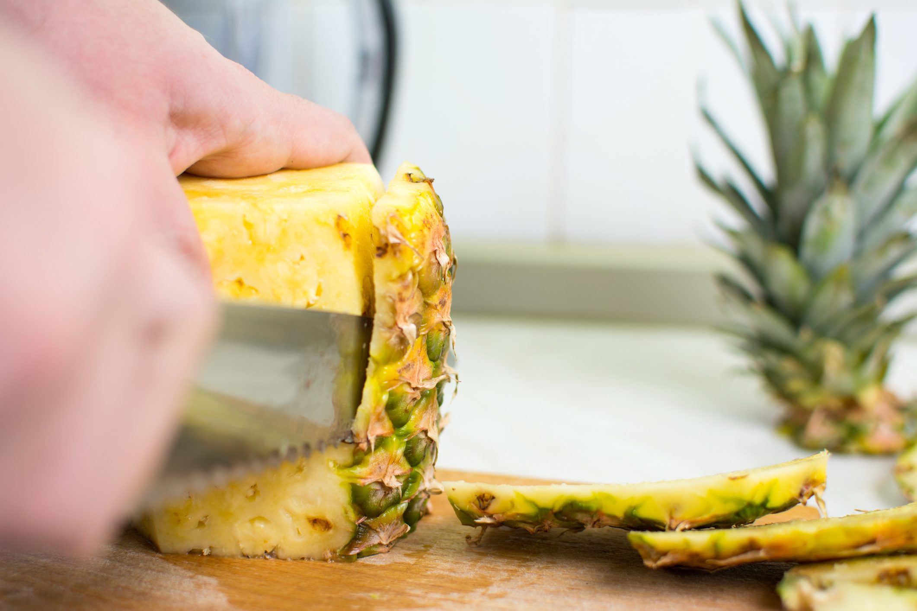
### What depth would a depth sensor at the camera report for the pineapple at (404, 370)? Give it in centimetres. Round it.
37

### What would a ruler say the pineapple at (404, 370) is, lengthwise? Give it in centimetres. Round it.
13

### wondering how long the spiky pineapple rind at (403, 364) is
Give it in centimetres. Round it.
12

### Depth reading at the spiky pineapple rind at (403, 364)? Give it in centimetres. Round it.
37

